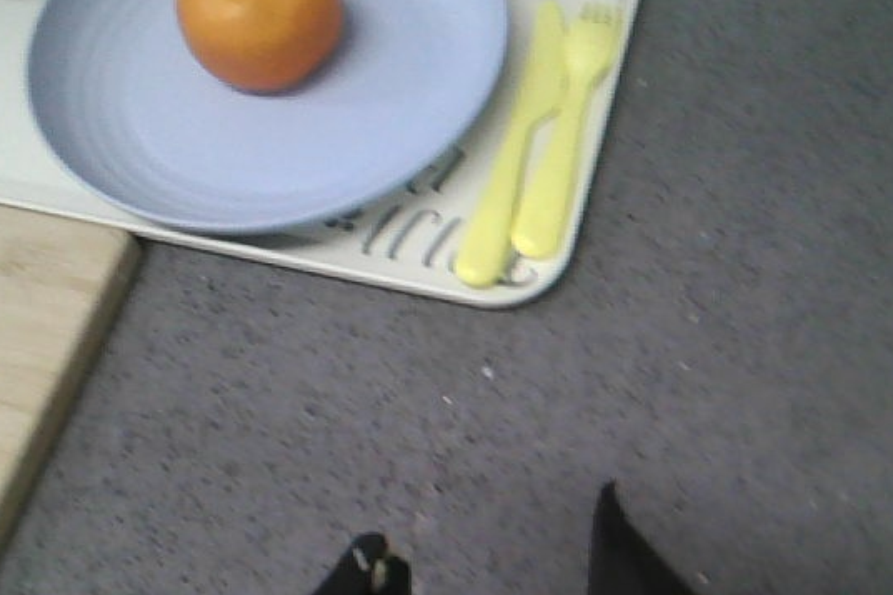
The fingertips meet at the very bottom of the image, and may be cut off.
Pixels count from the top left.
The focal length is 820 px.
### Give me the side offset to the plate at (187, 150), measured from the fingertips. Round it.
Something like 15 cm to the left.

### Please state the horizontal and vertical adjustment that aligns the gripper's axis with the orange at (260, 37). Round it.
The alignment correction needed for the orange at (260, 37) in the gripper frame is 10 cm to the left and 8 cm up.

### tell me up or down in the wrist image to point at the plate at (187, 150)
Nudge it up.

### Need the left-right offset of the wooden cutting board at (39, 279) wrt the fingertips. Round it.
Estimate: 20 cm to the left.

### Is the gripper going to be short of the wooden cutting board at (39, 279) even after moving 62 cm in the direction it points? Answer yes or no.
No.

